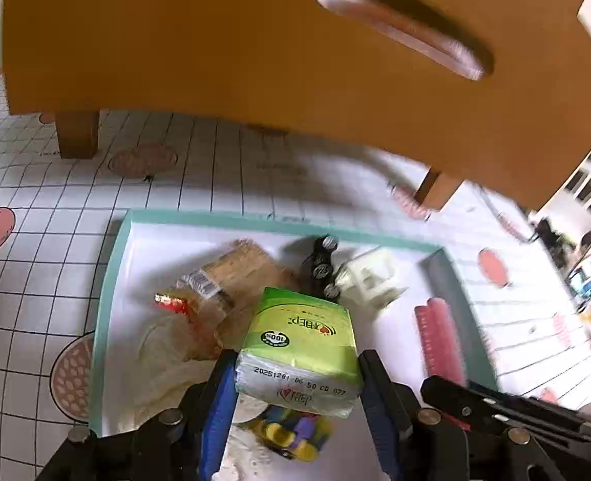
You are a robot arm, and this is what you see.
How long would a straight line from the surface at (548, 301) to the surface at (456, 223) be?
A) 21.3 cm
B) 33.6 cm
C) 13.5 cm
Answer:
A) 21.3 cm
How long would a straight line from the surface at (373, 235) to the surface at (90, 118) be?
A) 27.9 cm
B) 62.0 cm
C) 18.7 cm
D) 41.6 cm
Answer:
A) 27.9 cm
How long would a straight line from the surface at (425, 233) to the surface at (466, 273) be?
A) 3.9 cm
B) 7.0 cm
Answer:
B) 7.0 cm
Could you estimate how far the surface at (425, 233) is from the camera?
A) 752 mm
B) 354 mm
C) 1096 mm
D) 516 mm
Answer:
B) 354 mm
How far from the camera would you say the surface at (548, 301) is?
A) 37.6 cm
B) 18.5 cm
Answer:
A) 37.6 cm
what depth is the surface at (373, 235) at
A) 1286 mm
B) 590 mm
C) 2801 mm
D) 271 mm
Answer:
D) 271 mm
